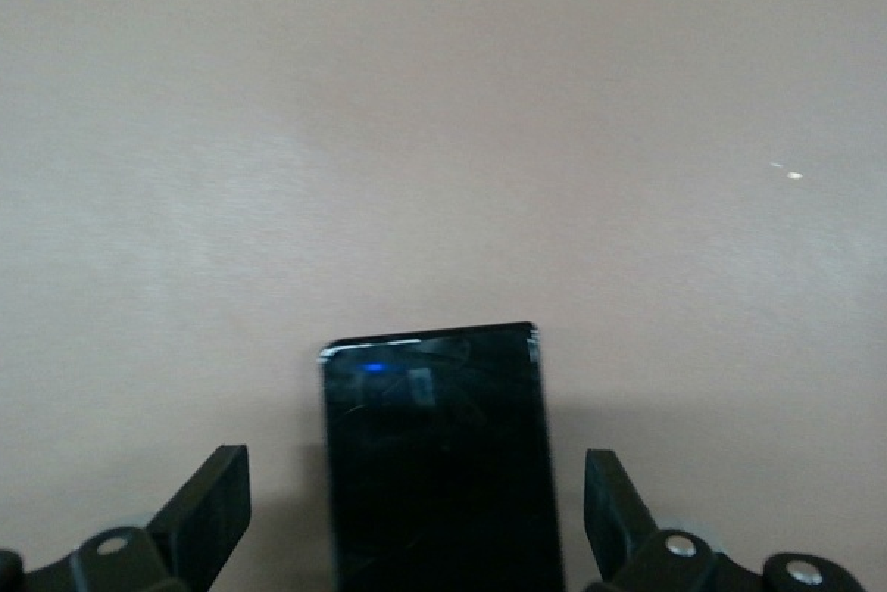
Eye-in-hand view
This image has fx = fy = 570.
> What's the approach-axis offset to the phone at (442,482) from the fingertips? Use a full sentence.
Along the tool axis, the phone at (442,482) sits beyond the tool tip by 0.006 m.
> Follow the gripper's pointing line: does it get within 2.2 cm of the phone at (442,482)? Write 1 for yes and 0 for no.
1
